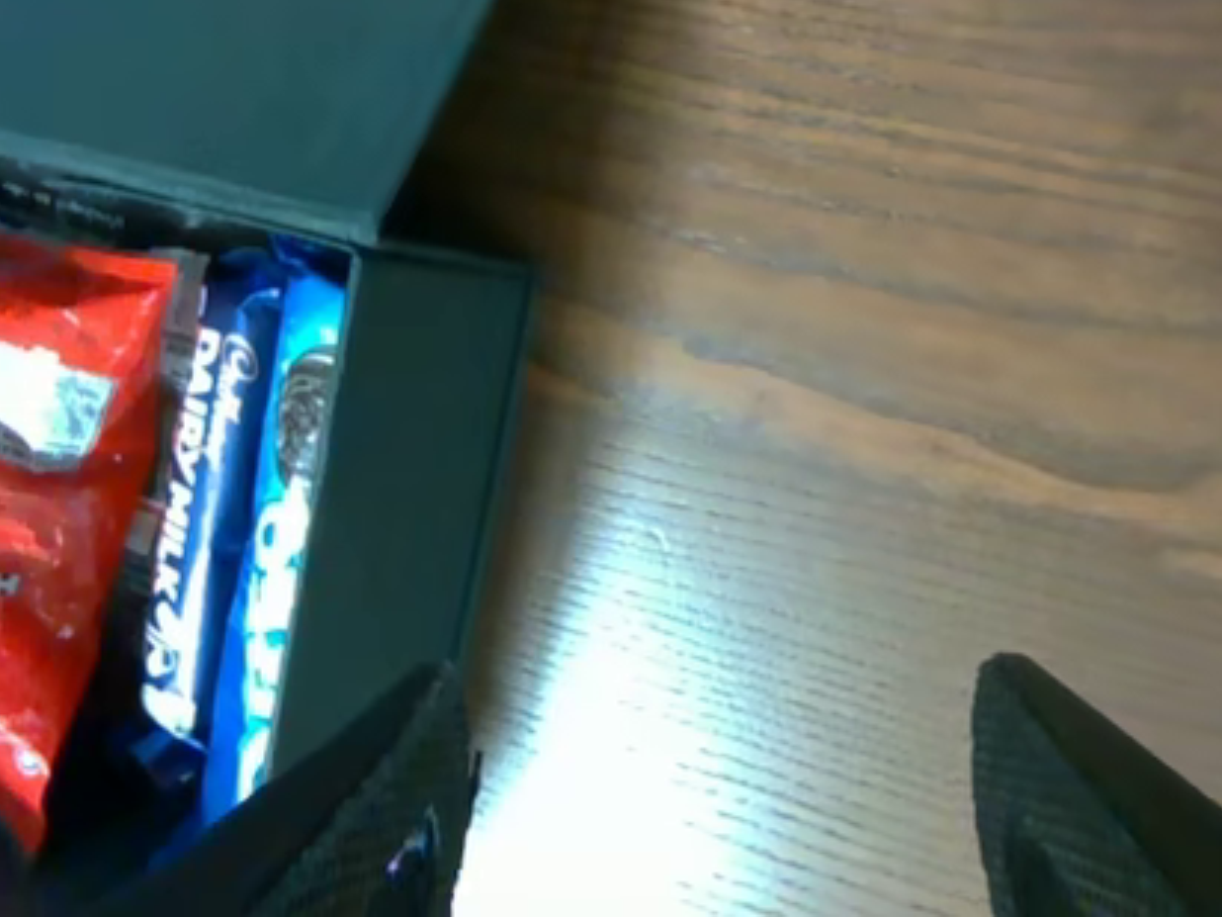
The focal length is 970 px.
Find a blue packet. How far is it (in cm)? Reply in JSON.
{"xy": [200, 547], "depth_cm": 24.4}
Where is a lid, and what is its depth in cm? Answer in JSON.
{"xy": [173, 22], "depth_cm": 20.7}
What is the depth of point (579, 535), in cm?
26.0
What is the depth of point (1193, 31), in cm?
21.9
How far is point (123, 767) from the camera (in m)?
0.264
